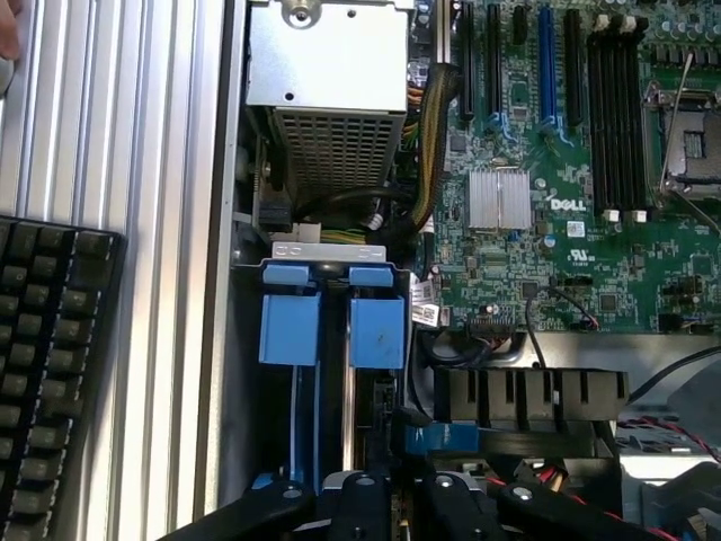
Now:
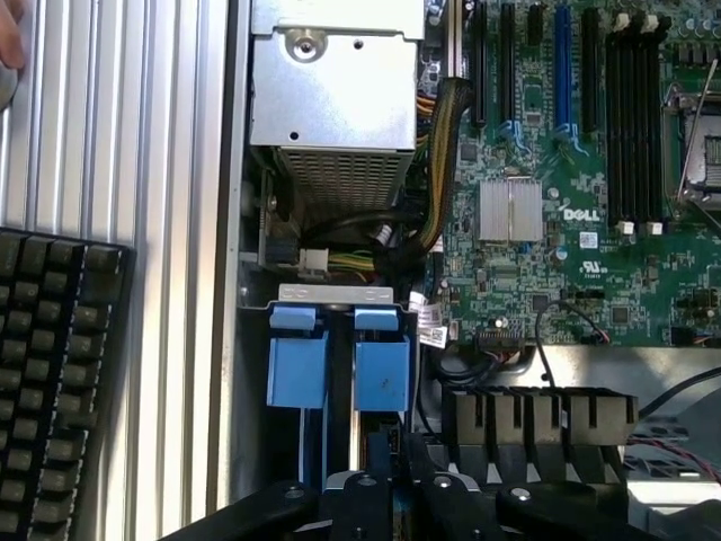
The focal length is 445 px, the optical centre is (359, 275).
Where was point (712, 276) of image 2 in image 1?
[696, 264]
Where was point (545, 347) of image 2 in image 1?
[536, 333]
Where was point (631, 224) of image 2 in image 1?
[616, 212]
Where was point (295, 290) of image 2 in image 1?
[289, 247]
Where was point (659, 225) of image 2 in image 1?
[643, 213]
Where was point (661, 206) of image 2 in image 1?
[645, 197]
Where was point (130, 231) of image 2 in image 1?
[121, 219]
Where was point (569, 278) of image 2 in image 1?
[558, 266]
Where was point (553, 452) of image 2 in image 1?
[546, 427]
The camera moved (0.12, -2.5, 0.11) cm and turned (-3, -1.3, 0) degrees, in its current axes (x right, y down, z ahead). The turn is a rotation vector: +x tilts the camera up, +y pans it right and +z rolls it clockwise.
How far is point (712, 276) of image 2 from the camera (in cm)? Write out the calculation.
In image 1: (696, 264)
Lens distortion: small
Corrected for the turn = (696, 264) rotated by (3, 1.3, 0) degrees = (713, 240)
Disparity in y = 240 - 276 = -36 px
Pixels from centre = 240 - 275 = -35 px
Depth = (focal length * move down - pixels from centre * move ahead) / disparity = (445 * (-2.5) - (-35) * 0.11) / (-36) = (-1112.5 - (-3.85)) / (-36) = -1108.65 / (-36) = 30.8 cm
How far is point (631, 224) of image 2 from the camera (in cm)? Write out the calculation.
In image 1: (616, 212)
Lens distortion: small
Corrected for the turn = (616, 212) rotated by (3, 1.3, 0) degrees = (632, 187)
Disparity in y = 187 - 224 = -37 px
Pixels from centre = 187 - 275 = -88 px
Depth = (focal length * move down - pixels from centre * move ahead) / disparity = (445 * (-2.5) - (-88) * 0.11) / (-37) = (-1112.5 - (-9.68)) / (-37) = -1102.82 / (-37) = 29.8 cm
